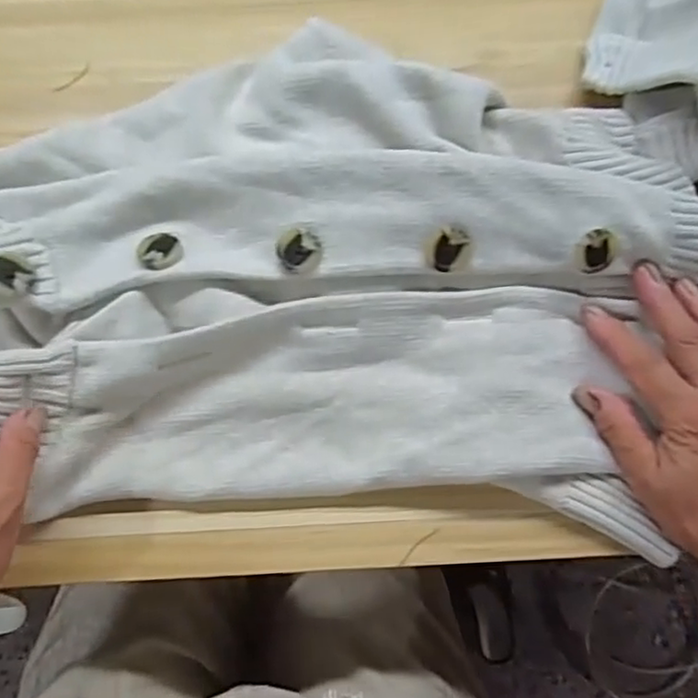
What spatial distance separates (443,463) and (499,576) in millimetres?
707

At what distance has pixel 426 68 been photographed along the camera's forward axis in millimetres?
403

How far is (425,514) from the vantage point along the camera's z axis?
0.399 meters

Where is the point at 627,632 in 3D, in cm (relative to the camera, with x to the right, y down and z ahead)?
(42.4, 43.5, 101.6)

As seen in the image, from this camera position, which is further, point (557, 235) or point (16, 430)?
point (557, 235)

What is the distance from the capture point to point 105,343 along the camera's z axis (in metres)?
0.373

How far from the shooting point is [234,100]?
427mm

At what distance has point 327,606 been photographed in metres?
0.479

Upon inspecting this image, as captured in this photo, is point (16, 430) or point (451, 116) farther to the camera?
point (451, 116)

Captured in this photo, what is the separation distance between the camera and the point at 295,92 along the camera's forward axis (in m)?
0.413

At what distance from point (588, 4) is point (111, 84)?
1.131 feet

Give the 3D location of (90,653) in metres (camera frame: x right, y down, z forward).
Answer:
(-0.174, 0.205, 0.436)

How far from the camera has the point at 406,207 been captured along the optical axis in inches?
15.24

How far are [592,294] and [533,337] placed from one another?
4.9cm

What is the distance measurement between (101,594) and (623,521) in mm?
347

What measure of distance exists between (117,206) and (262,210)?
0.090m

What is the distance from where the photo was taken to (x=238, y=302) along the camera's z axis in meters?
0.394

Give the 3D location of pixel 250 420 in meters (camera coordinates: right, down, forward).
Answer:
(-0.059, 0.043, 0.390)

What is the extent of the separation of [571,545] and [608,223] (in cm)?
18.9

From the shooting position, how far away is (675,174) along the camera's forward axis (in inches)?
16.64
